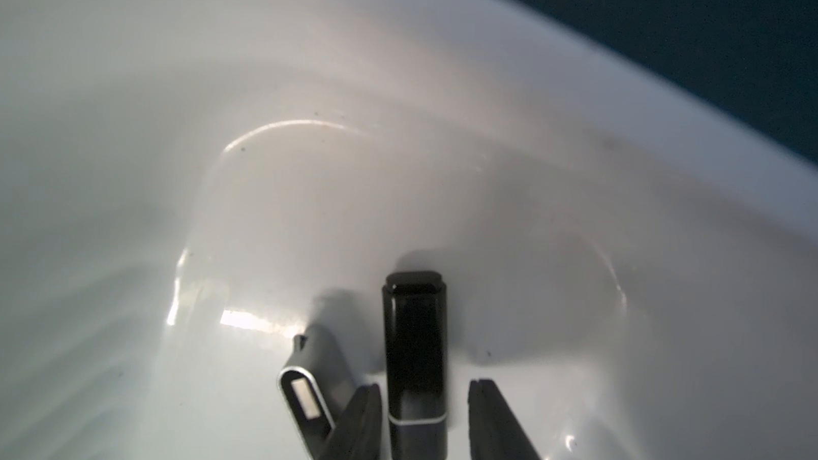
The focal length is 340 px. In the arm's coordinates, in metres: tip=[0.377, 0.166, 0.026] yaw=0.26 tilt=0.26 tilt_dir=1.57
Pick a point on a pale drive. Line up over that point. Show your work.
Pale drive: pixel (308, 390)
Where the gripper would land: (419, 413)
Error right in the picture: about -0.028 m
Error up in the picture: about 0.013 m
Picture right, in the arm's axes = (cos(yaw), sin(yaw)) = (cos(0.26), sin(0.26)) = (0.966, 0.257)
Picture up, in the arm's axes = (-sin(yaw), cos(yaw)) = (-0.257, 0.966)
Move = error right * picture right + error up * picture up = -0.028 * (0.966, 0.257) + 0.013 * (-0.257, 0.966) = (-0.030, 0.005) m
Goal = tip + move = (0.377, 0.166) + (-0.030, 0.005) = (0.347, 0.171) m
Length of the move = sqrt((-0.030)^2 + 0.005^2) = 0.030 m
Lined up to begin with (within 0.02 m)? 0.030 >= 0.02, so no
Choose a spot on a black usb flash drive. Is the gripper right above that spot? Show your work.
Black usb flash drive: pixel (416, 348)
Where the gripper would land: (419, 413)
Error right in the picture: about -0.001 m
Error up in the picture: about 0.021 m
Picture right, in the arm's axes = (cos(yaw), sin(yaw)) = (cos(0.26), sin(0.26)) = (0.966, 0.257)
Picture up, in the arm's axes = (-sin(yaw), cos(yaw)) = (-0.257, 0.966)
Move = error right * picture right + error up * picture up = -0.001 * (0.966, 0.257) + 0.021 * (-0.257, 0.966) = (-0.006, 0.020) m
Goal = tip + move = (0.377, 0.166) + (-0.006, 0.020) = (0.371, 0.186) m
Length of the move = sqrt((-0.006)^2 + 0.020^2) = 0.021 m
Lined up (within 0.02 m)? 0.021 >= 0.02, so no
